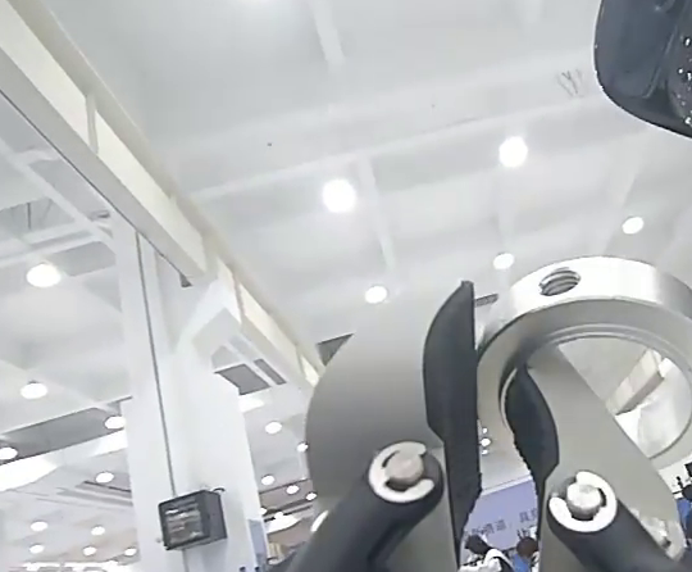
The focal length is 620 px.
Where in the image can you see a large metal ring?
(592, 326)

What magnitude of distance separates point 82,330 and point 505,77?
502.6cm

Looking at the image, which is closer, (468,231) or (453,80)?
(453,80)

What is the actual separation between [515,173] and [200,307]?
3515mm

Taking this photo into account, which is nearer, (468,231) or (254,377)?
(468,231)

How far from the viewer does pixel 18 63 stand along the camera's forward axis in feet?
14.50

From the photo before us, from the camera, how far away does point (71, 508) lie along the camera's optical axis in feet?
25.75

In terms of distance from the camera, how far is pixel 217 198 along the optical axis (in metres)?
6.31

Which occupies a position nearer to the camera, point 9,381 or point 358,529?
point 358,529

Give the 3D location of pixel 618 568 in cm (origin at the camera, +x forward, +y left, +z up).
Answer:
(7.1, -3.4, -3.6)

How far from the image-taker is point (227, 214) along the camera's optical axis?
21.310 ft

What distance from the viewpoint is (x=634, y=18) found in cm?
27.7

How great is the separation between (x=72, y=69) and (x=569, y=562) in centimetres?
560.3

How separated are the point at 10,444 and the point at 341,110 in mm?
5664

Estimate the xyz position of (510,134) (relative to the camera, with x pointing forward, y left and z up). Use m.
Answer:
(5.938, -1.583, 1.492)

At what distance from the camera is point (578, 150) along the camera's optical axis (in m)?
6.22

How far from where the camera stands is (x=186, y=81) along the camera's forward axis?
5.26 m

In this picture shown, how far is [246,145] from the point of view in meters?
5.80
